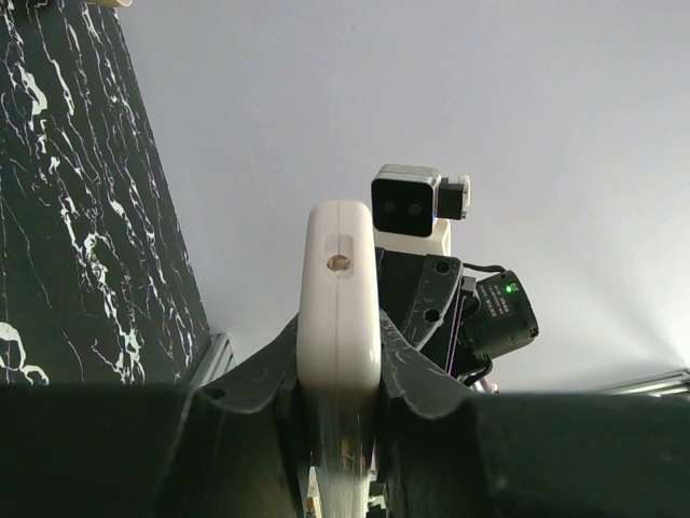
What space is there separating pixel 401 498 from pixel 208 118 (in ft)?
2.356

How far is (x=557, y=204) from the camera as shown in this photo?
0.767 m

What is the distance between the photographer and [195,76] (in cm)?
67.0

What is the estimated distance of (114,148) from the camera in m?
0.501

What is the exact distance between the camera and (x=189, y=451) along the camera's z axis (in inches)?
1.48

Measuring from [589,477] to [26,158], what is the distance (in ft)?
1.417

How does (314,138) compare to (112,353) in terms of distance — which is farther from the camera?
(314,138)

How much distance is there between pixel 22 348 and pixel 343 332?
1.054ft

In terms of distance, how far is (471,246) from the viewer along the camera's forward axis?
0.779 metres

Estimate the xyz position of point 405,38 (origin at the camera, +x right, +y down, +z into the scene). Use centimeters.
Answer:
(9.7, -36.6, 68.0)

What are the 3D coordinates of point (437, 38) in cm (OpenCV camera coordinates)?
(14.8, -36.7, 68.2)

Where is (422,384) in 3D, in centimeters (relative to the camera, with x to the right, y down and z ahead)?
(1.5, 2.4, 8.1)

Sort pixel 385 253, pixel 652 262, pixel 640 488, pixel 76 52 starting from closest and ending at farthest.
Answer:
pixel 640 488
pixel 385 253
pixel 76 52
pixel 652 262

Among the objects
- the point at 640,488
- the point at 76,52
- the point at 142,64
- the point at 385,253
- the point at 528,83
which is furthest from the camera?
the point at 528,83

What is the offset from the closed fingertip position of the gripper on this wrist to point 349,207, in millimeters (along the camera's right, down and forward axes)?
(3, -33, -41)

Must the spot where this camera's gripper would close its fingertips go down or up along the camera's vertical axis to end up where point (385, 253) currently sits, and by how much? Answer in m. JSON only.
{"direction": "up", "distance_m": 0.026}

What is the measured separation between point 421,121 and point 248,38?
0.310m

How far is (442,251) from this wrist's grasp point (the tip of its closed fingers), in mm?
148

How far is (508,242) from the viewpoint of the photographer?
78.1cm

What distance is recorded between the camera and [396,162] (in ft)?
2.393

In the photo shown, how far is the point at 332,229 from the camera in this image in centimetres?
10.2

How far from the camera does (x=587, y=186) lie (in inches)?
29.97

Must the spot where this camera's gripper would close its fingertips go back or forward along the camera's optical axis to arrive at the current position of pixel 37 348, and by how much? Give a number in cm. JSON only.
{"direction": "forward", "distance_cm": 16.4}

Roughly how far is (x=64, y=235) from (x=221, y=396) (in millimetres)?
379

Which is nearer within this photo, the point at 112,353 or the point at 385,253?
the point at 385,253

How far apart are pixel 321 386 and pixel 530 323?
0.898ft

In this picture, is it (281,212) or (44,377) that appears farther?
(281,212)
